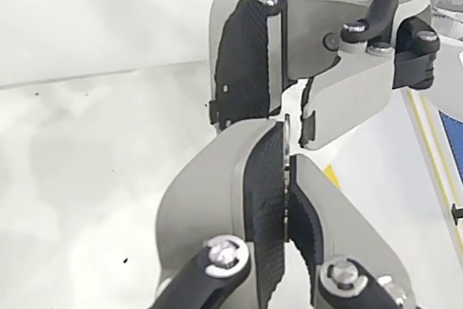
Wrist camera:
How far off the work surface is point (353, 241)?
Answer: 0.176m
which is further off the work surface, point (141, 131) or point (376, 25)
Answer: point (376, 25)
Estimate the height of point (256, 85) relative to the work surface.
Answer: 0.113m
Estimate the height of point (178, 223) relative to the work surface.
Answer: 0.146m
